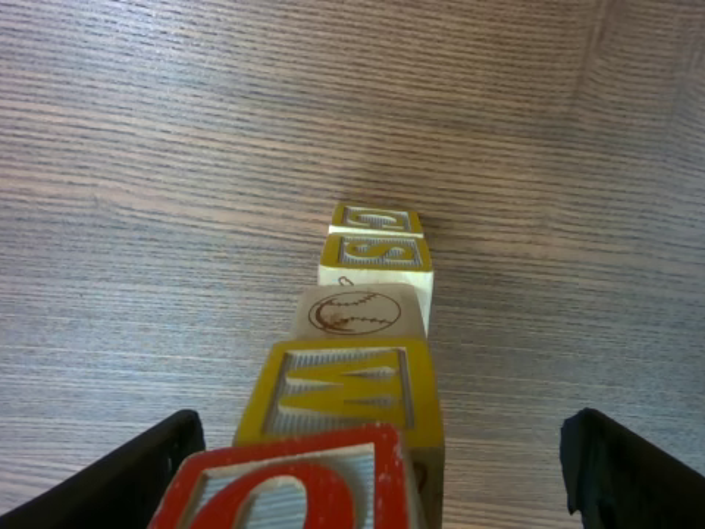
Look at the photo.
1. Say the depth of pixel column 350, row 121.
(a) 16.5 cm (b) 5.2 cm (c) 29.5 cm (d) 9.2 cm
a
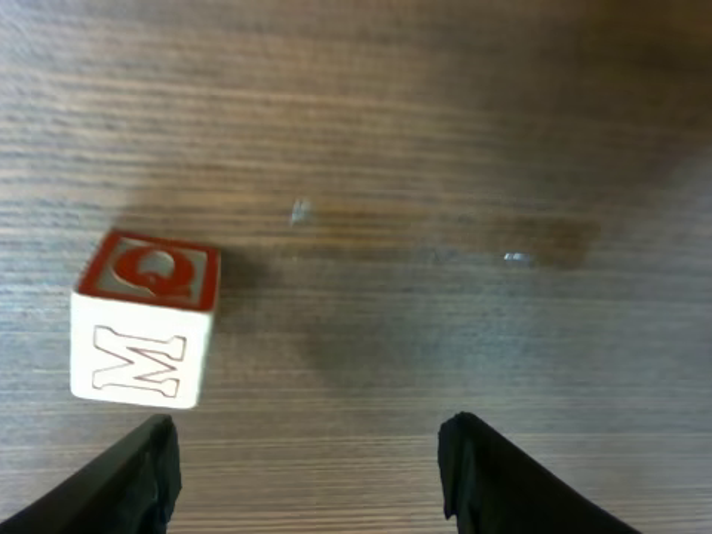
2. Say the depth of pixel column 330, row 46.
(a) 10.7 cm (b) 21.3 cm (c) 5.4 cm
a
